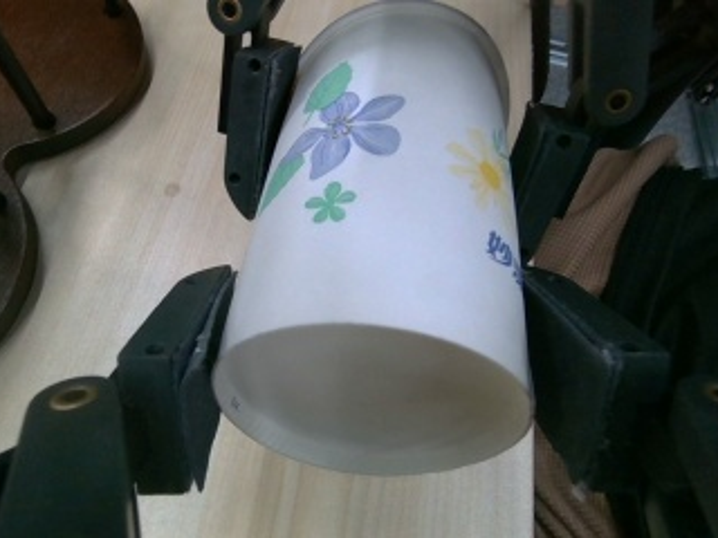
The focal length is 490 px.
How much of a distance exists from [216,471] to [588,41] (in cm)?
14.8

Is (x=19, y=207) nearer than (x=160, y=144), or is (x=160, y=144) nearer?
(x=19, y=207)

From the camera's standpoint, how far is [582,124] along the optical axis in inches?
4.00

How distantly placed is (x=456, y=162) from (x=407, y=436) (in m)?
0.048

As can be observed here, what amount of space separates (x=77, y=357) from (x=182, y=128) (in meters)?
0.101

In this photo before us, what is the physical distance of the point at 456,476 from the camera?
165 millimetres

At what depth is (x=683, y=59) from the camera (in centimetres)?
9.6

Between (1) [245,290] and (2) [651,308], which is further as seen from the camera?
(2) [651,308]

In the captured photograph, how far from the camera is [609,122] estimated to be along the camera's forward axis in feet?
0.322

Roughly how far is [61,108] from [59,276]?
0.220ft

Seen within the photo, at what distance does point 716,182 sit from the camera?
296mm

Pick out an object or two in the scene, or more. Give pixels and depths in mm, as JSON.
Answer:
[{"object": "cup", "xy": [387, 258], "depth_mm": 64}]

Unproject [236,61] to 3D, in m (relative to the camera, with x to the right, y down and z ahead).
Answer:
(-0.026, -0.043, 0.099)

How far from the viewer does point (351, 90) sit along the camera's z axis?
3.39 inches

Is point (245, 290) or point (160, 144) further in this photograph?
point (160, 144)

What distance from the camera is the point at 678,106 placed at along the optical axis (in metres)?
1.369

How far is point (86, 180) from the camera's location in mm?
179

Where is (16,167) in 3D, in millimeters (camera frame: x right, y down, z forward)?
(-130, -39, 173)
